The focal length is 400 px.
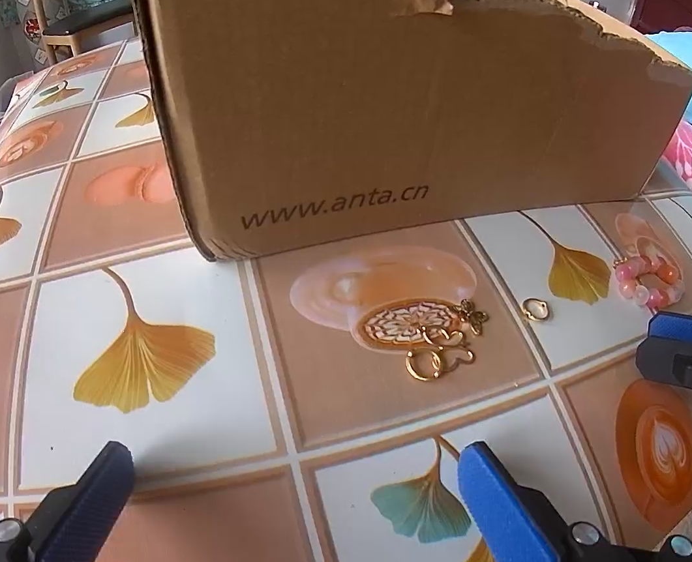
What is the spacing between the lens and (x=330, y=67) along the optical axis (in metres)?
0.103

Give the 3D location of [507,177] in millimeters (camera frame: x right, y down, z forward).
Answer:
(74, -48, 170)

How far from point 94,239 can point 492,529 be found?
18.5cm

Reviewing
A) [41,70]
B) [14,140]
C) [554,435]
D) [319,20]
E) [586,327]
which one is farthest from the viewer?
[41,70]

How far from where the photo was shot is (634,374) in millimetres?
139

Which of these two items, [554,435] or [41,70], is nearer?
[554,435]

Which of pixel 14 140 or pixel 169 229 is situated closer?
pixel 169 229

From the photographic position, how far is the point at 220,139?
108 mm

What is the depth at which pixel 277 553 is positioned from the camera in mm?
88

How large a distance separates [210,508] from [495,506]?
0.077m

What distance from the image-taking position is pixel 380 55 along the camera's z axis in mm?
104

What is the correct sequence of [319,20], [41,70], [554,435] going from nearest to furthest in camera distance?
[319,20] → [554,435] → [41,70]

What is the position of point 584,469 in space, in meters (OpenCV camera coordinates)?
(0.086, 0.061, 0.112)

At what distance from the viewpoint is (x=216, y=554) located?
0.086 meters

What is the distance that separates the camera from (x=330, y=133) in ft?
0.398

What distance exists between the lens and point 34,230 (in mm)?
156

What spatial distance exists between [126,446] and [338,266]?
9.9cm

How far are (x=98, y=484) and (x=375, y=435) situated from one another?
7.9 centimetres

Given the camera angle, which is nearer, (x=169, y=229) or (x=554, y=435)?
(x=554, y=435)

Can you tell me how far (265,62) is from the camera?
0.095 m

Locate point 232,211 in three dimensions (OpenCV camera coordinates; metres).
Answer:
(-0.038, -0.024, 0.131)

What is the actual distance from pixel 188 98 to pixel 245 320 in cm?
7.6

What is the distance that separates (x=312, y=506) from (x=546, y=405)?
3.47 inches
